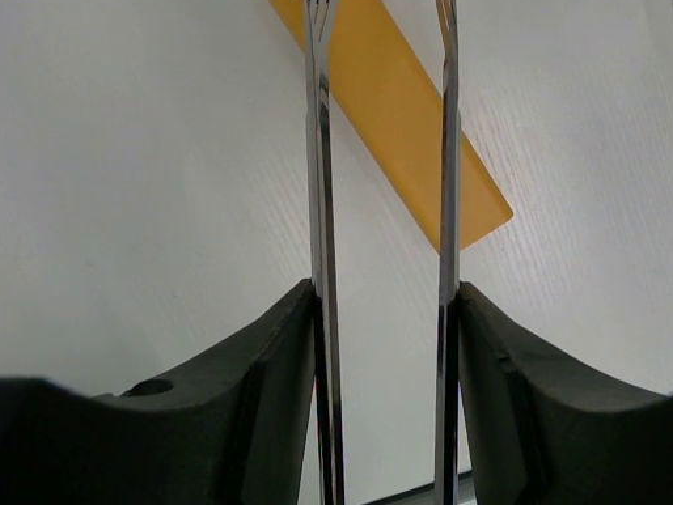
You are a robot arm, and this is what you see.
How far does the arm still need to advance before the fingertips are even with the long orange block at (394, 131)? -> That'd be 0.143 metres.
